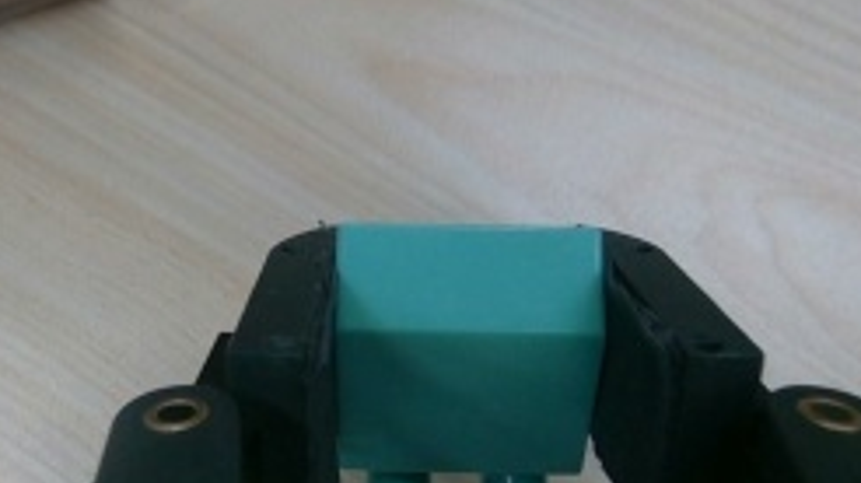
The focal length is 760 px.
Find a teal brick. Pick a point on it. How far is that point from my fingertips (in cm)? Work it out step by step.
Where the fingertips would meet: at (454, 282), depth: about 11.2 cm
Teal brick: at (460, 327), depth: about 8.8 cm
Forward = object depth - fingertip depth = 8.8 - 11.2 = -2.4 cm
Right of the fingertips: about -0.1 cm
Down from the fingertips: about 0.4 cm
Straight-line distance = sqrt(forward^2 + right^2 + down^2) = sqrt((-2.4)^2 + (-0.1)^2 + 0.4^2) = 2.4 cm
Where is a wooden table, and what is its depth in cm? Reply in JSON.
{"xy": [789, 82], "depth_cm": 16.8}
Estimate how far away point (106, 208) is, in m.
0.154
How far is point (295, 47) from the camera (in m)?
0.168
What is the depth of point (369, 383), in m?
0.090
